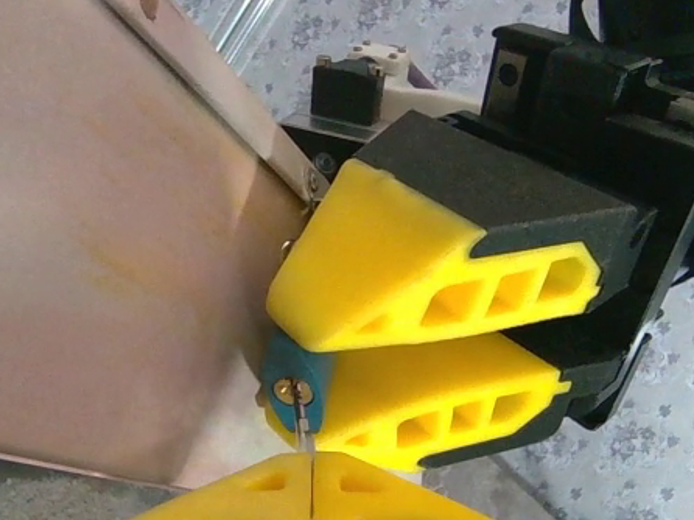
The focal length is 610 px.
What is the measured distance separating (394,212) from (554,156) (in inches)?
2.26

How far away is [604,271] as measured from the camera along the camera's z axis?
0.420ft

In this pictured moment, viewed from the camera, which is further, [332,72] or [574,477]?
[574,477]

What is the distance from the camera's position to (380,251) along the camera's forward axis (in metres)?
0.114

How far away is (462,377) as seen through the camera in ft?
0.430

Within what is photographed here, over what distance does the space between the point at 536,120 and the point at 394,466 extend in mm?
92

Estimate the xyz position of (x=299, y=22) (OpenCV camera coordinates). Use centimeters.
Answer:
(-6.0, -29.6, 75.7)

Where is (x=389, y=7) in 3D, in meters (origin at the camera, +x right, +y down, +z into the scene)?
(0.049, -0.296, 0.718)

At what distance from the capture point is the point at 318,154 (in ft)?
0.659

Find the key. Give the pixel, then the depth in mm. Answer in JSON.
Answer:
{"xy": [305, 432], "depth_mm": 120}

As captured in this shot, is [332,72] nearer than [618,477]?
Yes

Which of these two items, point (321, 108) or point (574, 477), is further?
point (574, 477)

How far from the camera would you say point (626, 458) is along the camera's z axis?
0.663m

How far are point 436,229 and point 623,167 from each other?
57 mm

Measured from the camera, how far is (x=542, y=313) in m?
0.125

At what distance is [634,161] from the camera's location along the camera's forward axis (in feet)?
0.456

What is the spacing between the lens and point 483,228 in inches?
4.35

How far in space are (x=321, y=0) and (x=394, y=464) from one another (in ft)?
2.335
